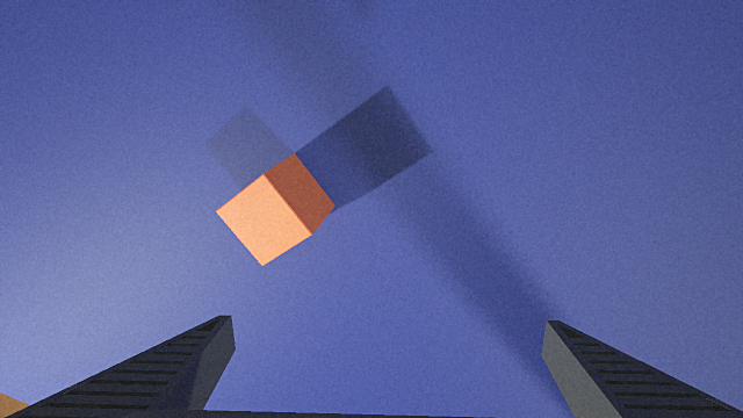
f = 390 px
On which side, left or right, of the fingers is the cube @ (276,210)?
Left
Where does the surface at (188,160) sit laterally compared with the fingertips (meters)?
Left by 0.157 m
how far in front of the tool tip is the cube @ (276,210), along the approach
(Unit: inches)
About 4.8 in
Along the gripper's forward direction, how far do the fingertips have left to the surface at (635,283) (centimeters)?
About 13.3 cm
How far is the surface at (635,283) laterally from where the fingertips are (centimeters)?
Right by 16.9 cm
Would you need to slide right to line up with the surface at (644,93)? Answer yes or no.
Yes
